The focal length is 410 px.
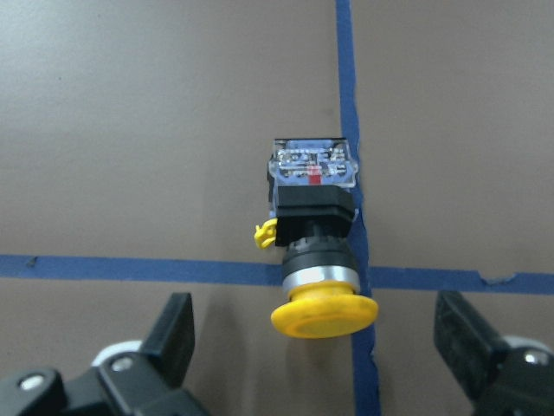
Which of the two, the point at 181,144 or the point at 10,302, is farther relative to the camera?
the point at 181,144

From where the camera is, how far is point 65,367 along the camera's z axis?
0.160m

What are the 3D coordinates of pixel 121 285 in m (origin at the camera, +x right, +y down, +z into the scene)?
(-0.071, 0.034, 0.177)

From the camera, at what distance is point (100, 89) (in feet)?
0.740

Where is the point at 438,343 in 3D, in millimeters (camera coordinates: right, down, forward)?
(54, 48, 143)

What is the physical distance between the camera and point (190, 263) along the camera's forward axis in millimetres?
184

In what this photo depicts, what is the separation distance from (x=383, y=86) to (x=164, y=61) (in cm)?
13.1

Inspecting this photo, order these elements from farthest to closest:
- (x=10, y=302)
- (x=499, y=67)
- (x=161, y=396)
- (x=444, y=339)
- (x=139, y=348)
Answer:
(x=499, y=67)
(x=10, y=302)
(x=444, y=339)
(x=139, y=348)
(x=161, y=396)

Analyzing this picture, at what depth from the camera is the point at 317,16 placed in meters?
0.266

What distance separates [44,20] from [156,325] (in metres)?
0.223

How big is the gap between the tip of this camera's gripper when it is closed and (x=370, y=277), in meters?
0.040

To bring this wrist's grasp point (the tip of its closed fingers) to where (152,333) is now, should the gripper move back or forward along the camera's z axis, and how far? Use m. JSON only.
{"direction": "back", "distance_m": 0.041}

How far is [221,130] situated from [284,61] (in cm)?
6.4

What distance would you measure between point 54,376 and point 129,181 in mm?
118

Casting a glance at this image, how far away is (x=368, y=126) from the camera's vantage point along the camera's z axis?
22.7cm

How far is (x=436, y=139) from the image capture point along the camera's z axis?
0.226 metres

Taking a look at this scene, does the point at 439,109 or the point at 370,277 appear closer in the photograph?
the point at 370,277

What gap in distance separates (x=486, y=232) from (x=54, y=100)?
0.237m

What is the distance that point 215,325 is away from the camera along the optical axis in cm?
17.2

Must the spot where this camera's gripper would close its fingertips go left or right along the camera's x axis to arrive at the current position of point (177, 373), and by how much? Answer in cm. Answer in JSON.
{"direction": "left", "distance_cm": 4.4}

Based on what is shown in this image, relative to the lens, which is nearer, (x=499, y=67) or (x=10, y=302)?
(x=10, y=302)

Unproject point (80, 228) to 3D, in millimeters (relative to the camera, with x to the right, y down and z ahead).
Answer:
(-94, 10, 187)

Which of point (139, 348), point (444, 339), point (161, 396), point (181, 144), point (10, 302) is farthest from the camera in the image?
point (181, 144)

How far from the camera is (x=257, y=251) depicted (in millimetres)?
188

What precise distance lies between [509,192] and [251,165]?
0.449 ft

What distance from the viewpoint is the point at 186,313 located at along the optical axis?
5.40 inches

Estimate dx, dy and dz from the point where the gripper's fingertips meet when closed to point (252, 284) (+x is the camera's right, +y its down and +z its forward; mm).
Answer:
(-26, -4, 22)
